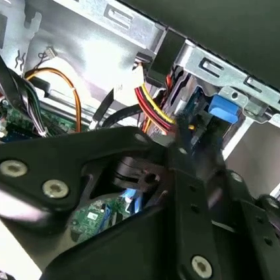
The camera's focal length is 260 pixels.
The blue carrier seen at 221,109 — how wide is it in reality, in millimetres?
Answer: I'd estimate 11 millimetres.
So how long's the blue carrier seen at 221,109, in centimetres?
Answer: Roughly 1.8 centimetres at its longest.
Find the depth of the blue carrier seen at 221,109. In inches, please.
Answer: The camera is 5.6 inches from the blue carrier seen at 221,109.
